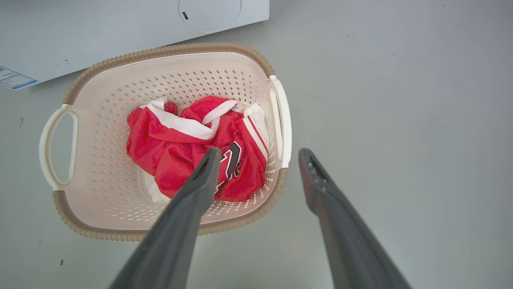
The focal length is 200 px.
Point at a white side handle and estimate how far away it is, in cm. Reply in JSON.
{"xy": [65, 110], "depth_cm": 26.1}
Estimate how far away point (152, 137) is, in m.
0.338
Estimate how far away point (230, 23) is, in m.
0.412
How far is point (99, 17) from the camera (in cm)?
32.3
